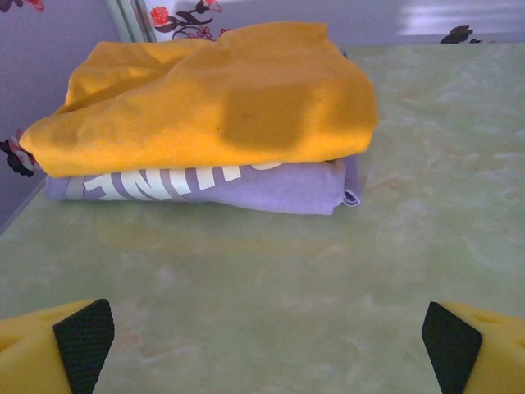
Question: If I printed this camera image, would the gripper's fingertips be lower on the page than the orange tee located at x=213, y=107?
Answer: yes

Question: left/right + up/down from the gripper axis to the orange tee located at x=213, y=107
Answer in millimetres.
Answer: left 30; up 29

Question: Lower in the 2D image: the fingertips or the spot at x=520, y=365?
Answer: the spot at x=520, y=365

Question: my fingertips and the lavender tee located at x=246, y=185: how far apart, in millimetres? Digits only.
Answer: 107

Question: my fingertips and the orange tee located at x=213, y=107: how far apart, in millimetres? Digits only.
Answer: 117

